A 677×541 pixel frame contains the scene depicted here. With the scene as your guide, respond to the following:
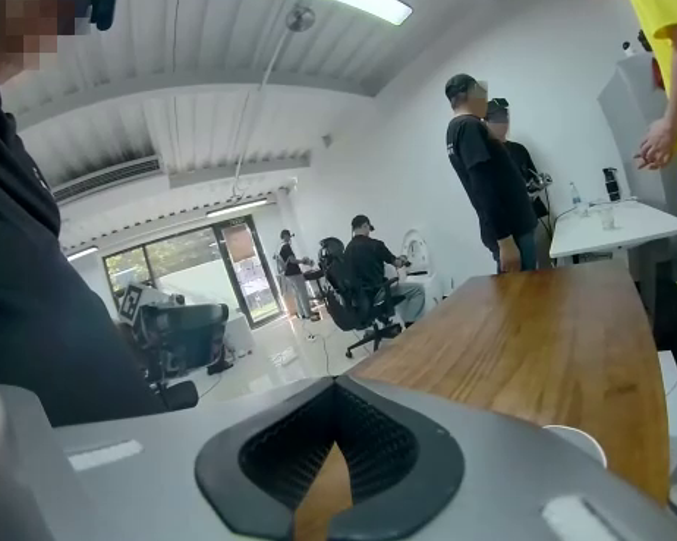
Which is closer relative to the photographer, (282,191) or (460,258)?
(460,258)

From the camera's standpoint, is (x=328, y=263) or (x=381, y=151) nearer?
(x=328, y=263)

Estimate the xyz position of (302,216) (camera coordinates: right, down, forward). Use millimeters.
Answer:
(-767, -1162, 4595)

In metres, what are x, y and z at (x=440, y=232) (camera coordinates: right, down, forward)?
(1.109, -0.413, 2.264)

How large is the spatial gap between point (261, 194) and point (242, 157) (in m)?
1.920

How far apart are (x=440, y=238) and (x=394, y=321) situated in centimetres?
105.3

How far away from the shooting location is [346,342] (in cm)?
254.8

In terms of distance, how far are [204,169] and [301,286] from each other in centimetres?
260.0

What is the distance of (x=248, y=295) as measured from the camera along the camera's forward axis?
185.58 inches

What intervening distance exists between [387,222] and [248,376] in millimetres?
2596

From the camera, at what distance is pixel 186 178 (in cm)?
270.9

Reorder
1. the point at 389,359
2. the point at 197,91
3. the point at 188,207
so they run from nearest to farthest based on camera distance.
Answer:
the point at 389,359 → the point at 197,91 → the point at 188,207

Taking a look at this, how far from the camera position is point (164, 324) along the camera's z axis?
0.247 m

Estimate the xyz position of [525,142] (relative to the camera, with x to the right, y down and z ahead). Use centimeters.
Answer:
(152.9, -103.1, 132.9)

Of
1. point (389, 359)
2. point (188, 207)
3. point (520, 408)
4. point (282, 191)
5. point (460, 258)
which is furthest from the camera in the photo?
point (282, 191)

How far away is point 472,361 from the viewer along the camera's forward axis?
391 millimetres

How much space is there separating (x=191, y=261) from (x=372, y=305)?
4.144m

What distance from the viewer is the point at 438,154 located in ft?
6.551

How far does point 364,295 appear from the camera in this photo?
76.27 inches

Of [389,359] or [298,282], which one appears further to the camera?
[298,282]

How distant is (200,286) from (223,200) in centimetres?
192.1

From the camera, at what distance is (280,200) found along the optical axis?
4.772 m

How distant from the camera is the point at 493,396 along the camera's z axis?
0.286 metres
